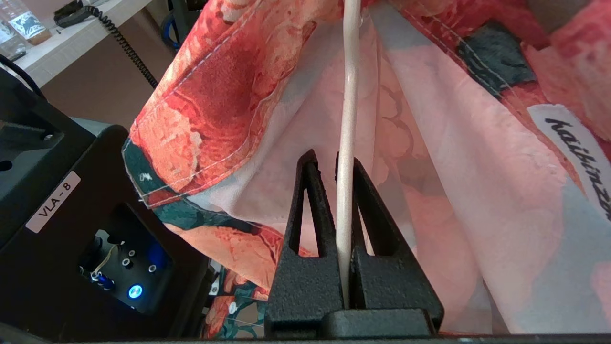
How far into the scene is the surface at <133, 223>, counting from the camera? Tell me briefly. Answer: It's 31.2 centimeters away.
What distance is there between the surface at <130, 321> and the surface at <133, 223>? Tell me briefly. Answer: The distance is about 9.8 centimeters.
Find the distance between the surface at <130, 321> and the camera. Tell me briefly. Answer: The surface at <130, 321> sits about 30.7 centimeters away.
